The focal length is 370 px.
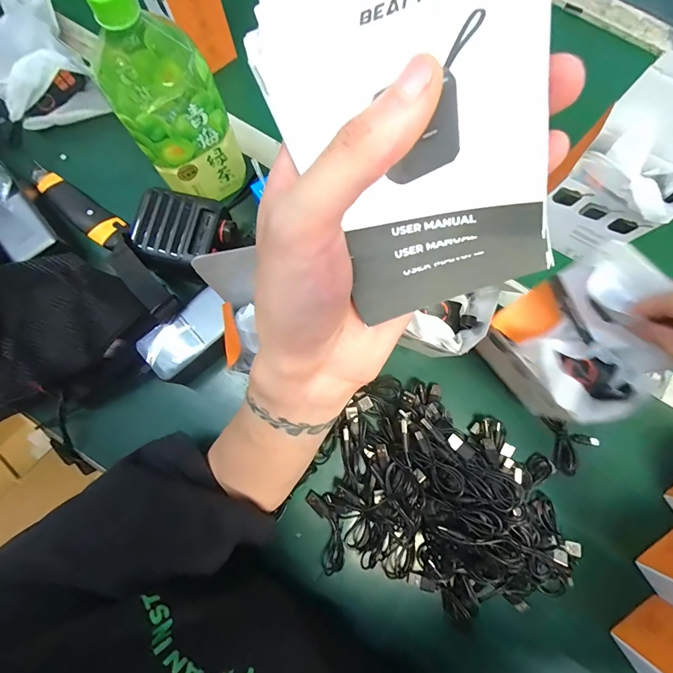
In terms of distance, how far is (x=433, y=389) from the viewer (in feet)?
1.34

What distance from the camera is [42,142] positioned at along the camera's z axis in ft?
1.45

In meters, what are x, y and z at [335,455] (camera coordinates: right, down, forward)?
(-0.001, 0.128, 0.395)

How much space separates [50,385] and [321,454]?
27.9 centimetres

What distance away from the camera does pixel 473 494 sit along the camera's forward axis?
1.126 ft

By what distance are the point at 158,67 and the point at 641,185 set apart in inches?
17.36

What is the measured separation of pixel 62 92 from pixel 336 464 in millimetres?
553

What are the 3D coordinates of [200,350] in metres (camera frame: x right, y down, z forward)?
(-0.140, 0.014, 0.379)

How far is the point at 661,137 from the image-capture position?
334mm

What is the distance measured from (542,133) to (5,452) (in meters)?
1.38

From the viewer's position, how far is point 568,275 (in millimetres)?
277

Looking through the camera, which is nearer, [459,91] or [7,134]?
[459,91]

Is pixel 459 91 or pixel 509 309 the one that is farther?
pixel 509 309

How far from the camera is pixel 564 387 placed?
279 mm

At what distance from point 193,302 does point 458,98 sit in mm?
330

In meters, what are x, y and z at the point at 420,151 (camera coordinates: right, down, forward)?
(0.027, -0.060, 0.119)

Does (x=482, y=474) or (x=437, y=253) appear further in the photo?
(x=482, y=474)

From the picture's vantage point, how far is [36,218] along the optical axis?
39.2 centimetres

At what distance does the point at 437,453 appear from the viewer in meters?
0.36

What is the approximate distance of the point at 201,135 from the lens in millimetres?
350

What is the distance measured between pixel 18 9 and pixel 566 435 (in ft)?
2.63

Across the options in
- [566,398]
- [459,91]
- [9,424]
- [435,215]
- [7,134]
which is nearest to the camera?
[459,91]

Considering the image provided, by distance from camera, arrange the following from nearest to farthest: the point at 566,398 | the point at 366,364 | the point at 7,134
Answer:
the point at 366,364, the point at 566,398, the point at 7,134
